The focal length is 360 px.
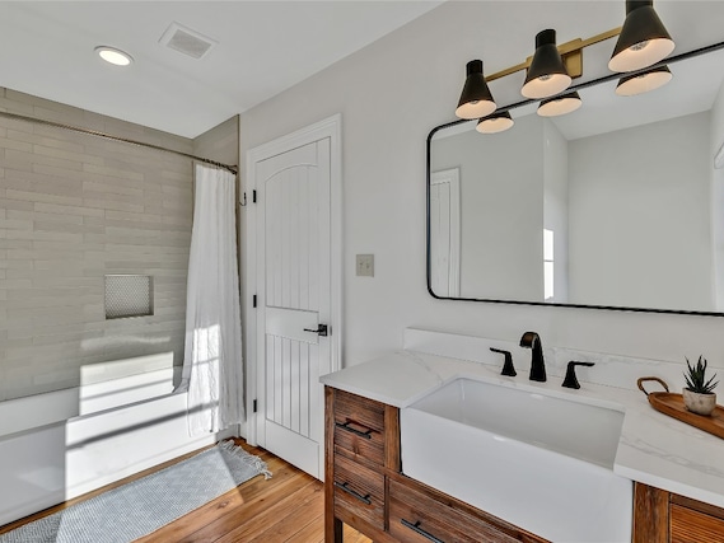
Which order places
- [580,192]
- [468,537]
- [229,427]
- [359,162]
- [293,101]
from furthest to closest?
[229,427]
[293,101]
[359,162]
[580,192]
[468,537]

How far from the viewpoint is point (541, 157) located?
1.34 meters

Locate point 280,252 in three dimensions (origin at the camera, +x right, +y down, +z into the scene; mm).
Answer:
(-543, -129, 2433)

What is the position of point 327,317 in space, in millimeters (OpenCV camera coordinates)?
(-199, 269, 2124)

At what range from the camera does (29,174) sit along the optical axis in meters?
2.58

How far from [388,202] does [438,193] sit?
11.4 inches

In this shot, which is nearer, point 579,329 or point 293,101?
point 579,329

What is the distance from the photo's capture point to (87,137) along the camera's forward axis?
2832 mm

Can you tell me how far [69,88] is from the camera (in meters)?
2.43

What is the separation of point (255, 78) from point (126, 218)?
5.48 ft

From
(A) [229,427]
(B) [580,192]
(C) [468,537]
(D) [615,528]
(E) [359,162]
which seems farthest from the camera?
(A) [229,427]

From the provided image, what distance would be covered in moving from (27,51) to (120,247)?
140 cm

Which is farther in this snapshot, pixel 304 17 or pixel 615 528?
pixel 304 17

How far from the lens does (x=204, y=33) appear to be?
1.86 meters

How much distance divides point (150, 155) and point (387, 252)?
8.27 ft

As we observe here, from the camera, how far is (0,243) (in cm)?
247

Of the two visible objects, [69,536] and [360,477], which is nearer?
[360,477]

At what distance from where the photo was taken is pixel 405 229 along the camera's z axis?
1.76 meters

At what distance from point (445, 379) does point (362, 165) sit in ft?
3.93

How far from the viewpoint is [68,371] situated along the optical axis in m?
2.71

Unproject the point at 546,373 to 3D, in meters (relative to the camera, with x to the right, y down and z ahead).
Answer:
(0.67, 0.37, 1.28)

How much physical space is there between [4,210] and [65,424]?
151 centimetres

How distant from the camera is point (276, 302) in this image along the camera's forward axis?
248cm
